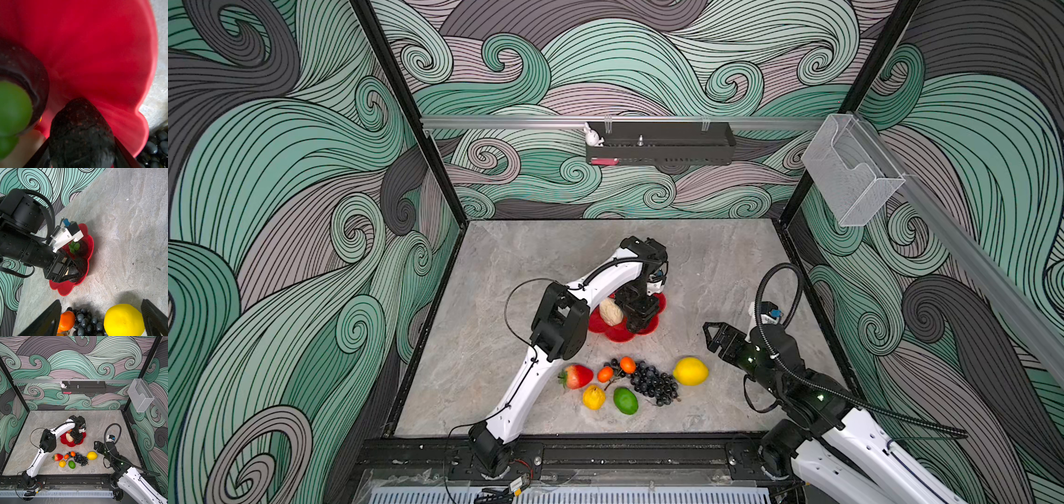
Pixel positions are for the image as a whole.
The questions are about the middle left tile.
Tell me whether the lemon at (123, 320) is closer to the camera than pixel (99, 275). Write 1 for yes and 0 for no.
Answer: 1
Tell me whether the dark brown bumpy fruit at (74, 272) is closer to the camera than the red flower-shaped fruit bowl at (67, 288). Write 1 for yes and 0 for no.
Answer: 1
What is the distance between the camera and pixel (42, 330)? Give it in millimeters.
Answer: The camera is 74 mm from pixel (42, 330).
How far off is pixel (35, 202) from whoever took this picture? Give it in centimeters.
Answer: Pixel (35, 202) sits about 20.8 cm away.
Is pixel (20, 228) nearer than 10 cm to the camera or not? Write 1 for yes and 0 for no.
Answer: 0
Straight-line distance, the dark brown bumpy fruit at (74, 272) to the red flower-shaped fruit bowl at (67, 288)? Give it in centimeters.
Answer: Around 8.4 cm.
